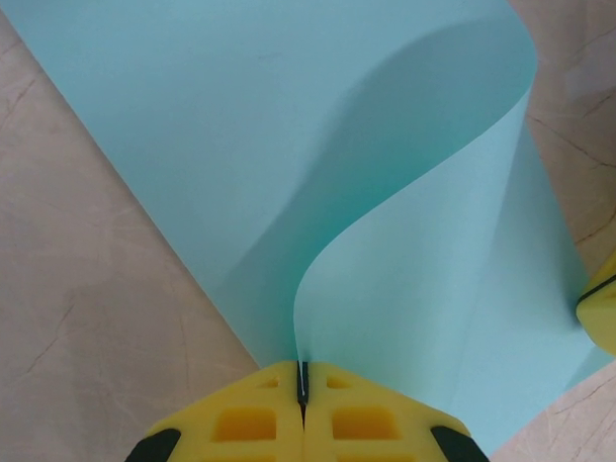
which of the surface at (x=191, y=89) and the surface at (x=515, y=161) does the camera see from farther away Answer: The surface at (x=515, y=161)
distance from the surface at (x=64, y=90) to the surface at (x=372, y=169)? Answer: About 0.068 meters
Of the surface at (x=124, y=281) and the surface at (x=607, y=86), which sits deeper in the scene? Answer: The surface at (x=607, y=86)
How far do you reckon the surface at (x=515, y=161) is from the surface at (x=124, y=281)? Answer: About 0.104 meters
Need to know the nearer one: the surface at (x=64, y=90) or the surface at (x=372, y=169). Answer: The surface at (x=64, y=90)
is the surface at (x=396, y=108) closer than 0.077 meters to the camera Answer: Nope
